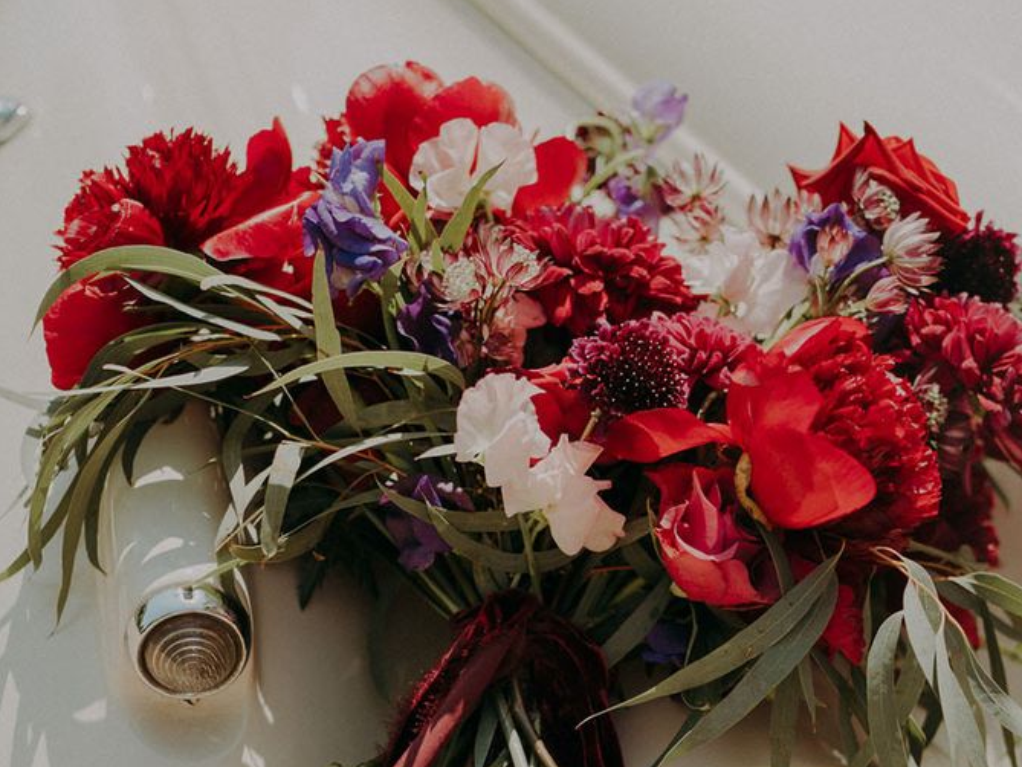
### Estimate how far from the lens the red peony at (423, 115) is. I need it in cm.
106.0cm

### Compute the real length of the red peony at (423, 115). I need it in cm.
12.4cm

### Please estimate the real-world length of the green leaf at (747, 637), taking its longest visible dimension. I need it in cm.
11.7cm

